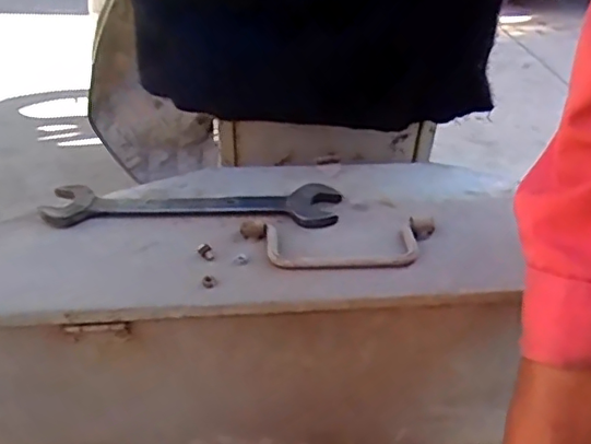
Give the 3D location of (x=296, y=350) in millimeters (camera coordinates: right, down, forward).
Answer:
(1, 88, 414)

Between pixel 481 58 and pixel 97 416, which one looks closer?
pixel 97 416

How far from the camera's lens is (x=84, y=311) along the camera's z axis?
374 mm

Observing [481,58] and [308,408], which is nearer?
[308,408]

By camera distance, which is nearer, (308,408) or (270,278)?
(270,278)

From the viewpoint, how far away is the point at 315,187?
1.561 feet

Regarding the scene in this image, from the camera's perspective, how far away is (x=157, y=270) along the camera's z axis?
1.341 feet

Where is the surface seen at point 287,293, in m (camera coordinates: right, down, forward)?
(-0.005, 0.046, 0.390)

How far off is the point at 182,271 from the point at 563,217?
0.235 metres

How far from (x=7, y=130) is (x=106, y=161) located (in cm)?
18.8

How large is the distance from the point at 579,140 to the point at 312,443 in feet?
0.990

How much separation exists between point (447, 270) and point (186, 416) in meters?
0.218

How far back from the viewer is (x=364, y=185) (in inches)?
19.42

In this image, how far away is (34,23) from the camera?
1294 mm

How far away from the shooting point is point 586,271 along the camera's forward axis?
0.315m

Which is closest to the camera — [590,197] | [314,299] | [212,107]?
[590,197]

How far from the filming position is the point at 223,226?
44.6 centimetres

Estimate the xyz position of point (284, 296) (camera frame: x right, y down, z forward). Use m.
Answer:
(-0.007, 0.048, 0.388)

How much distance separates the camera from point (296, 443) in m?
0.475

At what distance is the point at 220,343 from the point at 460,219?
0.198 metres

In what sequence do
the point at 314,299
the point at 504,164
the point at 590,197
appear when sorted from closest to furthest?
the point at 590,197 < the point at 314,299 < the point at 504,164

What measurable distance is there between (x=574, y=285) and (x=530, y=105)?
1311mm

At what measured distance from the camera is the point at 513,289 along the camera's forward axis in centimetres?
39.7
